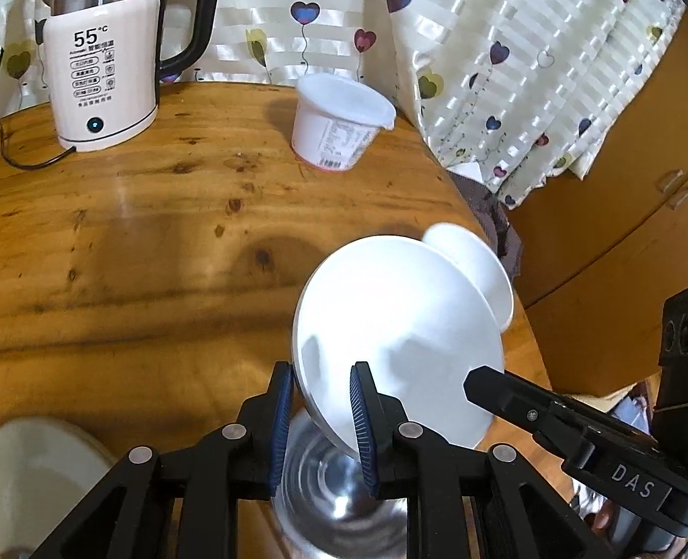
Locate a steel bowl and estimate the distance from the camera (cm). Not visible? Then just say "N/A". [342, 500], 18cm
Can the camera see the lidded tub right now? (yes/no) yes
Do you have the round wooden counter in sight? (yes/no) yes
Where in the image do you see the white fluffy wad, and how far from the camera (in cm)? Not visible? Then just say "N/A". N/A
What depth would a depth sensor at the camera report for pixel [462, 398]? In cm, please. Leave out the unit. 15
